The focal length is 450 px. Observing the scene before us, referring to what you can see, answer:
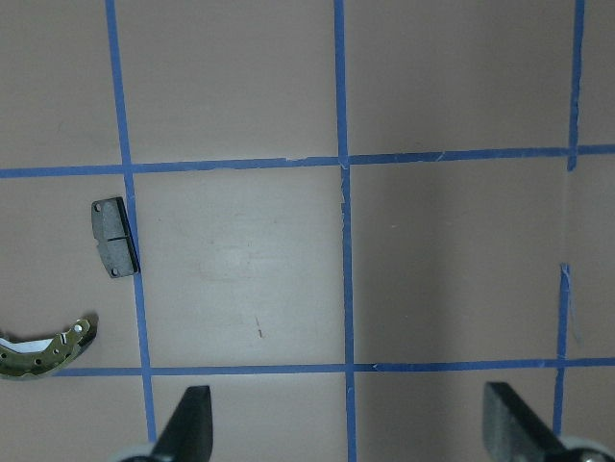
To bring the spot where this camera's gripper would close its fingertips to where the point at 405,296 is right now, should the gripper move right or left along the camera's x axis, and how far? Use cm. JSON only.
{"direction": "right", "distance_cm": 9.5}

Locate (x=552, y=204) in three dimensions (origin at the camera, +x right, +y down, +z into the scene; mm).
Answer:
(263, -31, 484)

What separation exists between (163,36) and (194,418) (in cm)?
44.9

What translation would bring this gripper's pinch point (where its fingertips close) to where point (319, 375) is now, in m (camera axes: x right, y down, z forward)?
(-0.001, 0.110, 0.363)

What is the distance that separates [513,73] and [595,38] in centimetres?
8.8

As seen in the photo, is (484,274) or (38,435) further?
(38,435)

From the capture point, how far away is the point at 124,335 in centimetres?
52.5

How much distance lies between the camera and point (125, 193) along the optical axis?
0.498 meters

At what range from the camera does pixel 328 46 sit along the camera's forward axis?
18.37 inches

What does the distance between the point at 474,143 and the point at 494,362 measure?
249mm

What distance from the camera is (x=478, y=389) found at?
1.703 ft

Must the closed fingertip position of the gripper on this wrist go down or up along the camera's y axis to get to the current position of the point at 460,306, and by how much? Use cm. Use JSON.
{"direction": "down", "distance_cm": 2.6}

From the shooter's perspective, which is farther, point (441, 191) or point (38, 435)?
point (38, 435)

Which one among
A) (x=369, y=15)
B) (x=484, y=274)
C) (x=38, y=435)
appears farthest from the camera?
(x=38, y=435)

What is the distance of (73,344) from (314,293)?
0.910ft

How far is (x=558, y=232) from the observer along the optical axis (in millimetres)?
488

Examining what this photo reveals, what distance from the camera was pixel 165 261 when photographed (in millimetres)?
509

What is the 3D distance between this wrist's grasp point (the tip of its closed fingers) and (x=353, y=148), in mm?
356

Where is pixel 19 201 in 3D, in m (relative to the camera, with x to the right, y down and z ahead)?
(-0.329, -0.035, 0.504)

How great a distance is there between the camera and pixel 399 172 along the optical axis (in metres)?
0.484

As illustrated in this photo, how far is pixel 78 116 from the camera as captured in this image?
0.487 m

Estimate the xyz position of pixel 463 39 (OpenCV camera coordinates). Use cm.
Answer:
(15.9, -19.9, 46.1)

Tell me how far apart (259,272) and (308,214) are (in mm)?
88

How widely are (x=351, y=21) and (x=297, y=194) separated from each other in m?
0.188

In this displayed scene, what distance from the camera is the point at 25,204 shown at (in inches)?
19.86

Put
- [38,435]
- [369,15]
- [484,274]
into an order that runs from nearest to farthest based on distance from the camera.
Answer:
[369,15], [484,274], [38,435]

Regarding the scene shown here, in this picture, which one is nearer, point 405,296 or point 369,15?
point 369,15
